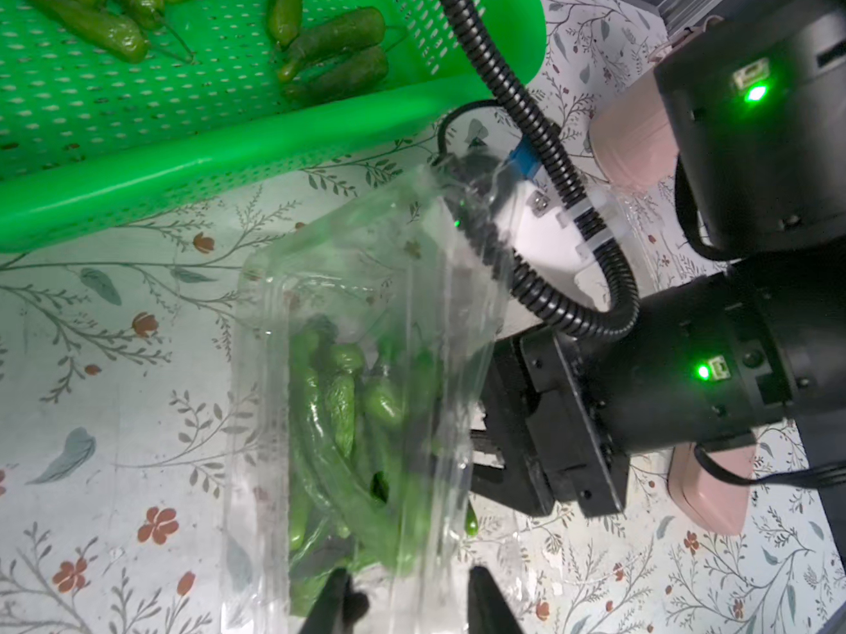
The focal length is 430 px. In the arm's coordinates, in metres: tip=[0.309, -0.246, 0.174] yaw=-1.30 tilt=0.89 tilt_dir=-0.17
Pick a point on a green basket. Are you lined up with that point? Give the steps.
Green basket: at (104, 140)
Where the gripper would land if lowered vertically: (281, 538)
Error right in the picture ~ -0.103 m
Error up in the picture ~ 0.184 m
Picture right, in the arm's axes = (cos(yaw), sin(yaw)) = (cos(-1.30), sin(-1.30)) = (0.267, -0.964)
Picture up, in the arm's axes = (-sin(yaw), cos(yaw)) = (0.964, 0.267)
Move = error right * picture right + error up * picture up = -0.103 * (0.267, -0.964) + 0.184 * (0.964, 0.267) = (0.150, 0.148) m
Target = tip + move = (0.309, -0.246) + (0.150, 0.148) = (0.459, -0.098) m
Distance to move = sqrt(0.150**2 + 0.148**2) = 0.211 m
Lined up (within 0.02 m)? 0.211 >= 0.02, so no
